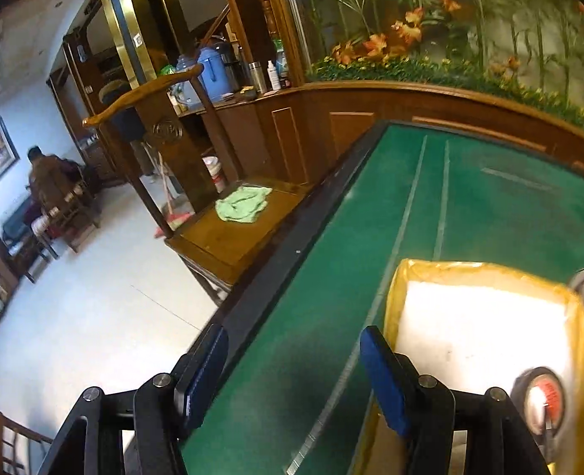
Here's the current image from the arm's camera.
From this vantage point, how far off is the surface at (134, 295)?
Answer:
Around 1.40 metres
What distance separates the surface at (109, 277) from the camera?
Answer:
Around 1.61 metres
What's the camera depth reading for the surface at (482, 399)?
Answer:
Around 0.06 metres
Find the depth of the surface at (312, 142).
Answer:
Around 1.34 metres
